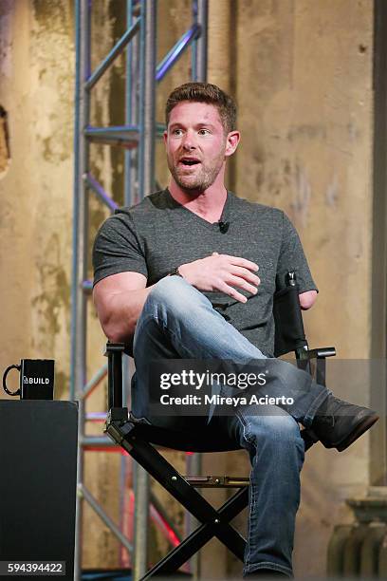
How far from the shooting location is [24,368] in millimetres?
4750

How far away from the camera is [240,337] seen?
15.7 ft

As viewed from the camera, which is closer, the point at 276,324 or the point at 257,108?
the point at 276,324

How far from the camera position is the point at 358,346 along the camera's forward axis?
28.4 ft

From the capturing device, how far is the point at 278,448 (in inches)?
180

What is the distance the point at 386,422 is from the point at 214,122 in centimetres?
322

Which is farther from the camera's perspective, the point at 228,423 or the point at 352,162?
the point at 352,162

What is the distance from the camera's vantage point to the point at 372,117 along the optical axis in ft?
28.6

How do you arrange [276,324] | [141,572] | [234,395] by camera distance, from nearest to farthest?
1. [234,395]
2. [276,324]
3. [141,572]

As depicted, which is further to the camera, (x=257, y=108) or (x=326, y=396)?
(x=257, y=108)

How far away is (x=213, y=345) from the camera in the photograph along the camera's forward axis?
472cm

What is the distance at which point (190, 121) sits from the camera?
5.61m

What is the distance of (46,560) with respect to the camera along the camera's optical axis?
174 inches

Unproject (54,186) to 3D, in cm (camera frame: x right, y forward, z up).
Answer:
(-62, 943, 46)

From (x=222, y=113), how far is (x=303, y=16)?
3.20 m

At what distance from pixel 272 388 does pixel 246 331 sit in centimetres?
75

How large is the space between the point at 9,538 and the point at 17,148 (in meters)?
5.17

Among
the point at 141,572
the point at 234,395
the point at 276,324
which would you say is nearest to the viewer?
the point at 234,395

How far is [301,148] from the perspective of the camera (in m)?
8.80

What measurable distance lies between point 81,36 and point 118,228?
3.06 m

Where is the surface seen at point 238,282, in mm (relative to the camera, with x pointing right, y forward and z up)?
(106, 4949, 19)

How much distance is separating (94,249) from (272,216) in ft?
1.78

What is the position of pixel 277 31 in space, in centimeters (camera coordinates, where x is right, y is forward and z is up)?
(35, 888, 109)
